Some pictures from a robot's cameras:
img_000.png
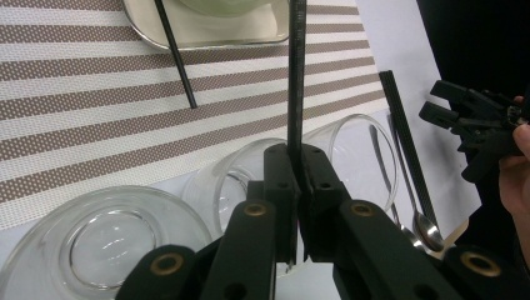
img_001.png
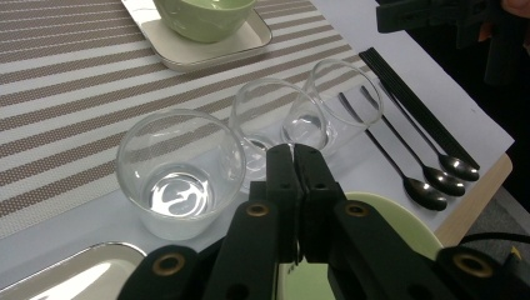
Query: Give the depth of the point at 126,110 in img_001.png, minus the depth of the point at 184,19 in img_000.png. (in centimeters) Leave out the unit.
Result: 3.4
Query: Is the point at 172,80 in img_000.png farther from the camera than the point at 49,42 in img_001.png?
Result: no
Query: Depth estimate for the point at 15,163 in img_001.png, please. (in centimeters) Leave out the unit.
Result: 20.5
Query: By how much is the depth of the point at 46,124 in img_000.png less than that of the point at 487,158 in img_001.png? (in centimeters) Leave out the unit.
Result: 24.1
